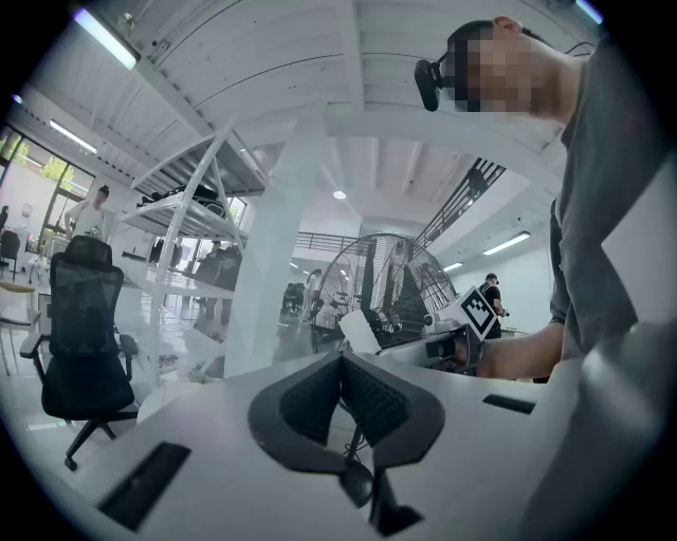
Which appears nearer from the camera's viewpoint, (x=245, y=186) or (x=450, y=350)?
(x=450, y=350)

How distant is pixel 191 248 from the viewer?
3974 mm

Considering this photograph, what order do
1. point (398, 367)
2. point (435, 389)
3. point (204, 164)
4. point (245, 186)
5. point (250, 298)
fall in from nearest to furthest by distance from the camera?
point (435, 389)
point (398, 367)
point (204, 164)
point (250, 298)
point (245, 186)

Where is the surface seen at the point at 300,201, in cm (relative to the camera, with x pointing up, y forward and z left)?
(49.4, 107.3, 26.9)

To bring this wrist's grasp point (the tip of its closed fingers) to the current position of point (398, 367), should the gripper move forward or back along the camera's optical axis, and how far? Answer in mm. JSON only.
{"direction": "back", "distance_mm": 31}

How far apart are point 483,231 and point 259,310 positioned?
3.206 meters

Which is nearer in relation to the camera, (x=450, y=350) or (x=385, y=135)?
(x=450, y=350)

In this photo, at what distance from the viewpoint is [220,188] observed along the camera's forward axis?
0.673 meters

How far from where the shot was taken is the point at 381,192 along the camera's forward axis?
208.21 inches

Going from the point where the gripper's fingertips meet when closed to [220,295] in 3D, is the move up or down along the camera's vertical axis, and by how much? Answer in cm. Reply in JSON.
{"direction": "down", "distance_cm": 9.7}

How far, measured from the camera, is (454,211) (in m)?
3.073

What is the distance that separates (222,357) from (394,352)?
116.8cm

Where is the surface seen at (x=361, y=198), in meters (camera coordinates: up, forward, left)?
(2.547, 5.317, -0.796)

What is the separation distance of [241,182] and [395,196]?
5398 millimetres

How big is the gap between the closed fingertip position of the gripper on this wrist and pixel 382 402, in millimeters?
51

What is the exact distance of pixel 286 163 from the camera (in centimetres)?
99.6

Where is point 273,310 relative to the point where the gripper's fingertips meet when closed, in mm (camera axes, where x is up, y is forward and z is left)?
(-205, 857, 427)

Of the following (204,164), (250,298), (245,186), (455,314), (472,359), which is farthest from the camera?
(245,186)

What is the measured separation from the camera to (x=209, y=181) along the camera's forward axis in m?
1.015

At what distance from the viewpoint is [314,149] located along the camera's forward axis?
3.535 feet

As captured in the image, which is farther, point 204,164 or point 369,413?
point 204,164

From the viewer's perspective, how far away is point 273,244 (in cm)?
89.2

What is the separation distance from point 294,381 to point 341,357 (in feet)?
0.134

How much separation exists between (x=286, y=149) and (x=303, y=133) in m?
0.217

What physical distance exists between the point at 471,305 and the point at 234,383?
0.271 meters

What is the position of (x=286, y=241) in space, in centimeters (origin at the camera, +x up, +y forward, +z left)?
(18.7, 100.3, 34.2)

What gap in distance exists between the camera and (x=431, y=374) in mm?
64
